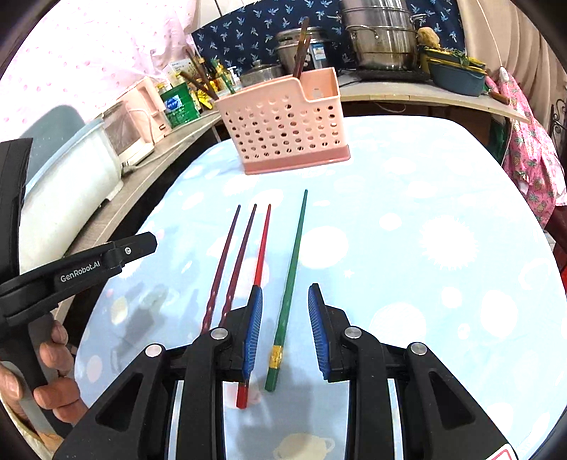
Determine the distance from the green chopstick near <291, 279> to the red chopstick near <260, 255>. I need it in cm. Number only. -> 4.9
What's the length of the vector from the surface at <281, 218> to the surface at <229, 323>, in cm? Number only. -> 19.4
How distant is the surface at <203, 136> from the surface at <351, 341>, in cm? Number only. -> 68.2
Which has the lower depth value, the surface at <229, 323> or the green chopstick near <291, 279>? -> surface at <229, 323>
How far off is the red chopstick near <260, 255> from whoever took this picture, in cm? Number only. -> 23.8
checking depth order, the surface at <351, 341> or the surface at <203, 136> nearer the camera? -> surface at <351, 341>
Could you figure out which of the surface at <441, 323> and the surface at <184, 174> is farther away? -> surface at <184, 174>
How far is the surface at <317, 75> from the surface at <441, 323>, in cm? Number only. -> 35.7
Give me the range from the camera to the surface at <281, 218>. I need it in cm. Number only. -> 27.0
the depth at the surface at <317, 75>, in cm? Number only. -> 27.1
